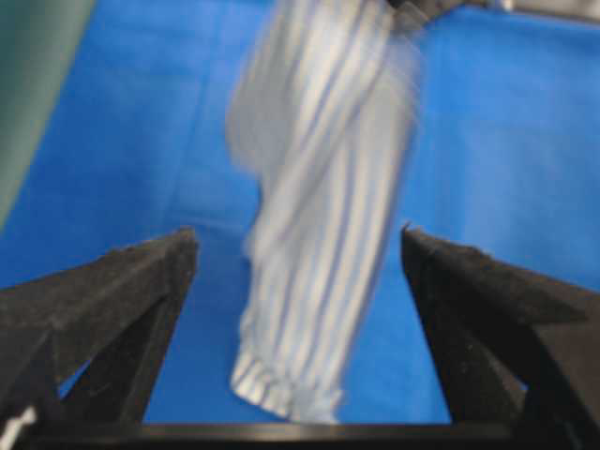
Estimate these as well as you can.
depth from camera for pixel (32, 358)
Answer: 0.090 m
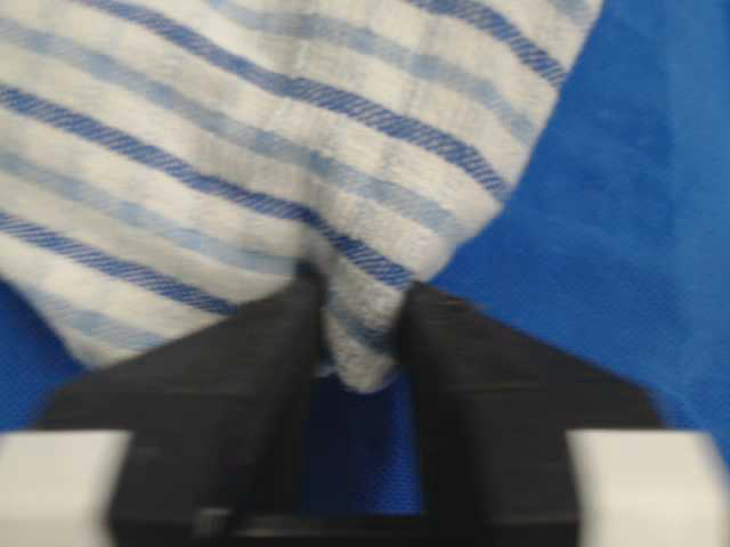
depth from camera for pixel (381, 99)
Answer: 0.136 m
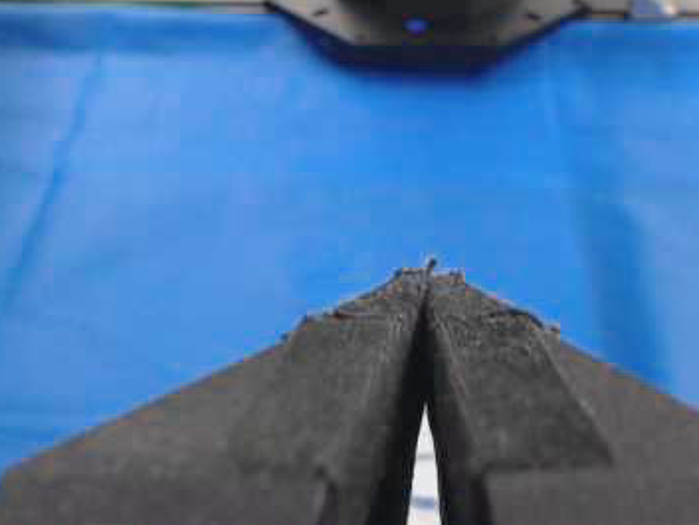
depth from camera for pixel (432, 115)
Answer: 0.733 m
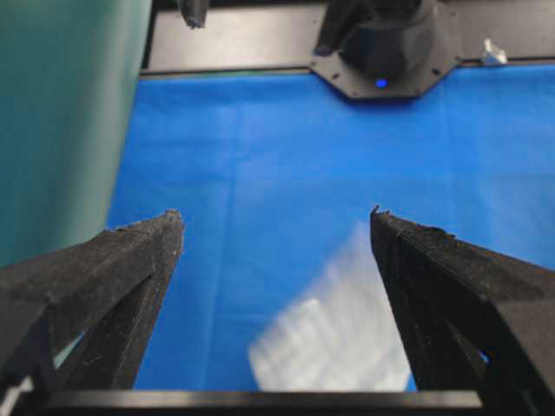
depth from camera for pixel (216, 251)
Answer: 0.650 m
